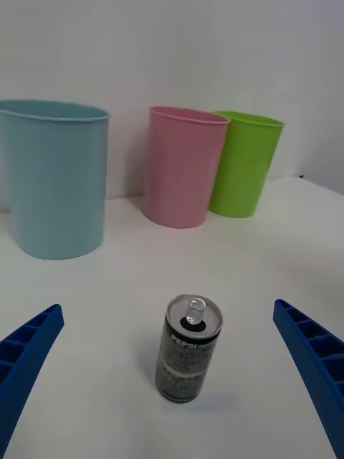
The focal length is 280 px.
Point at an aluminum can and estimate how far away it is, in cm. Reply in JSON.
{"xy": [188, 347], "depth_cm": 24.1}
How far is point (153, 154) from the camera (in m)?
0.549
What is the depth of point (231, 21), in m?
0.612
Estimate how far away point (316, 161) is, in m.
1.055
